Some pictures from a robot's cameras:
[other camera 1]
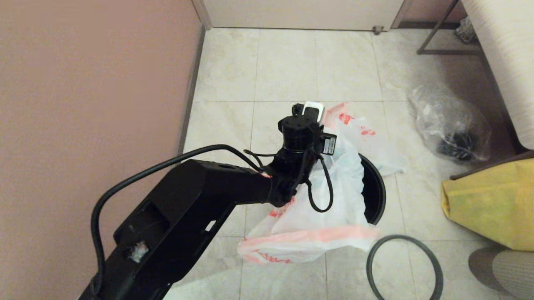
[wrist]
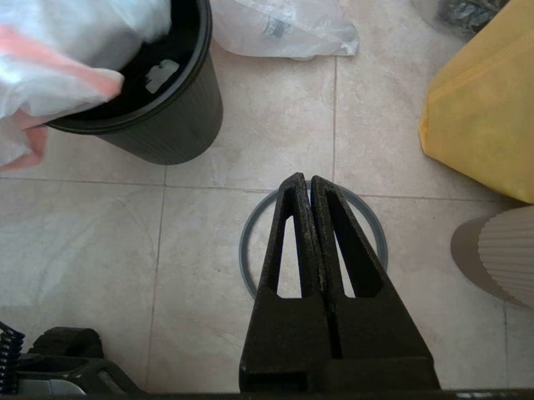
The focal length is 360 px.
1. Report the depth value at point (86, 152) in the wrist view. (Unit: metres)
~0.673 meters
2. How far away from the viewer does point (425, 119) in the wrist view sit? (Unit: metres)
~0.630 meters
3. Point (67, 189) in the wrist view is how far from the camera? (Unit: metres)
~0.661 meters
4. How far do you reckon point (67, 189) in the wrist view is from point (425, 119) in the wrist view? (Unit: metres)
~0.663 meters
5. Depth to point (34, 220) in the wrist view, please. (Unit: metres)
~0.654 meters
